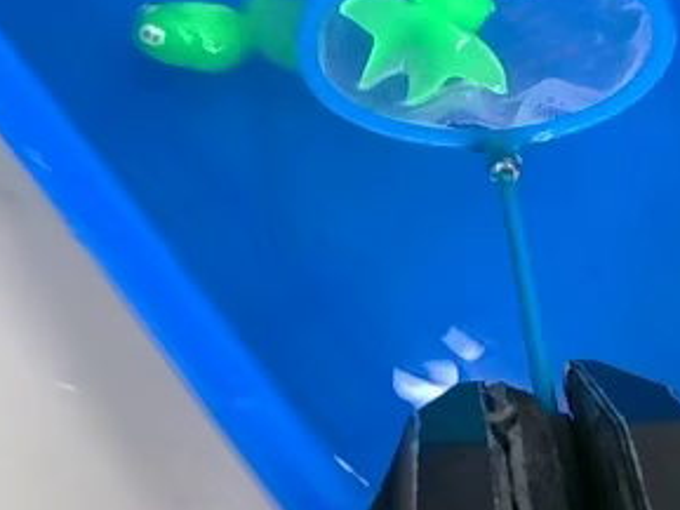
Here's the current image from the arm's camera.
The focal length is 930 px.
The point at <354, 118> lies at roughly 18.5 cm from the camera.
The camera is separated from the point at <617, 64> by 17.8 cm.
The straight-line distance between the point at <612, 421> and the point at <354, 118> is 12.3 cm.
The point at <436, 421> sits 7.4 cm from the camera.
Going straight from the point at <617, 64> to the point at <436, 421> covers 12.4 cm.
By my estimate, the point at <612, 421> is 7.0 cm from the camera.
